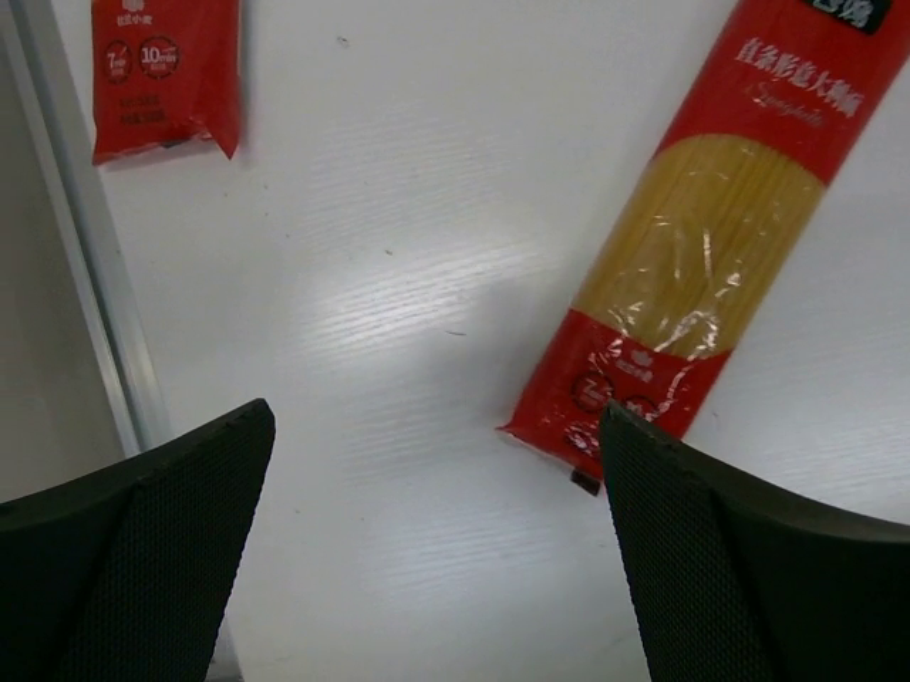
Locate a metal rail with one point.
column 86, row 256
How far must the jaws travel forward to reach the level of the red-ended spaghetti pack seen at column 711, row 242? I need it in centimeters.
12.6
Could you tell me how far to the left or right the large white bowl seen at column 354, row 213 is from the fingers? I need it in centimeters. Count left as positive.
not visible
